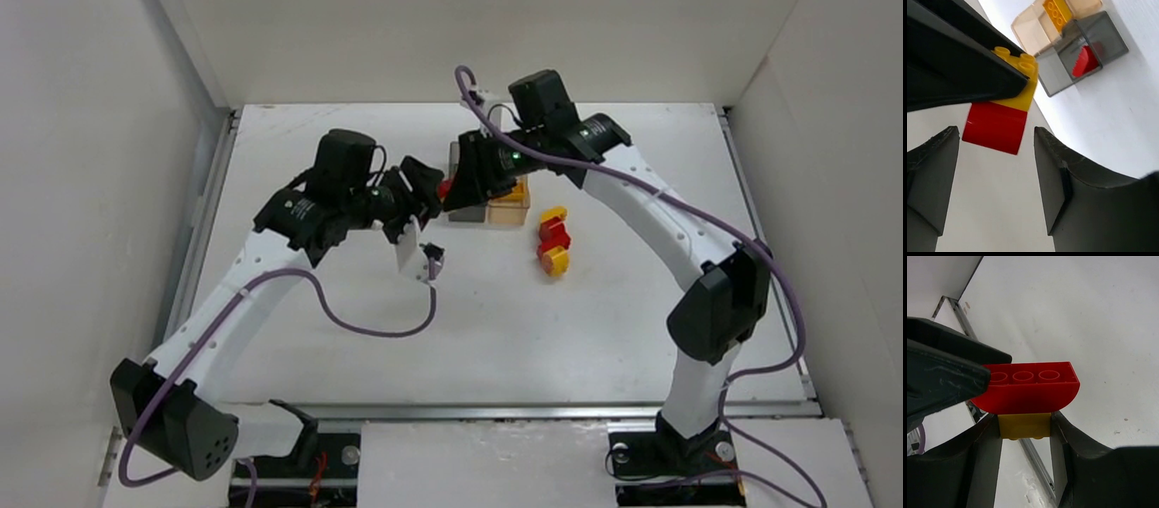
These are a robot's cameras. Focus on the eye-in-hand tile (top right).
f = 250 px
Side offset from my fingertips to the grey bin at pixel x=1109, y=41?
171 mm to the right.
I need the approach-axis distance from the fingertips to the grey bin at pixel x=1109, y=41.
About 232 mm.
